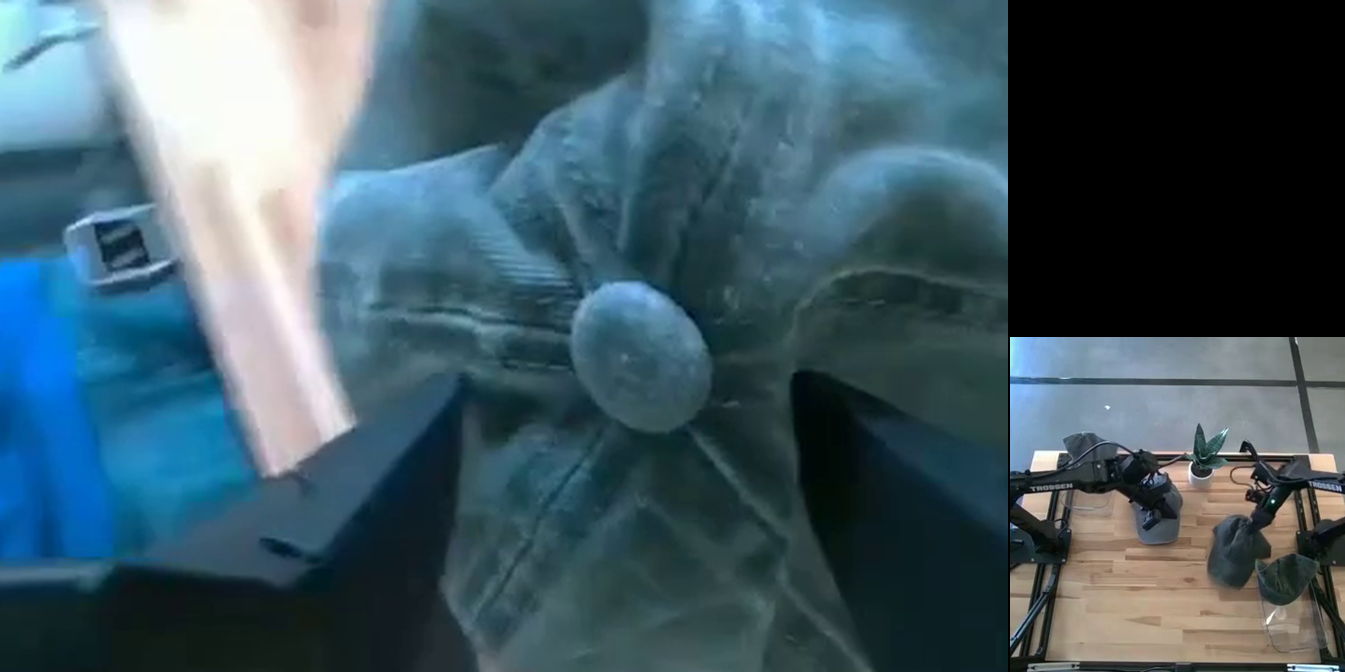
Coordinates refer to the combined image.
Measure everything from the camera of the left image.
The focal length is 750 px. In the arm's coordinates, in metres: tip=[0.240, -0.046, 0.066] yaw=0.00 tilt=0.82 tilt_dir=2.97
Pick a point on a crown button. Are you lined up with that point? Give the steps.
Crown button: pixel (640, 354)
Spot straight below the gripper: (640, 400)
Offset right in the picture ≈ 0.009 m
Offset up in the picture ≈ 0.012 m
Picture right, in the arm's axes = (cos(yaw), sin(yaw)) = (cos(0.00), sin(0.00)) = (1.000, 0.000)
Picture up, in the arm's axes = (-sin(yaw), cos(yaw)) = (0.000, 1.000)
Move = offset right · picture right + offset up · picture up = 0.009 · (1.000, 0.000) + 0.012 · (0.000, 1.000) = (0.009, 0.012) m
New position = tip + move = (0.240, -0.046) + (0.009, 0.012) = (0.249, -0.034) m
Distance to move = √(0.009² + 0.012²) = 0.015 m
Lined up (within 0.02 m)? 0.015 < 0.02, so yes
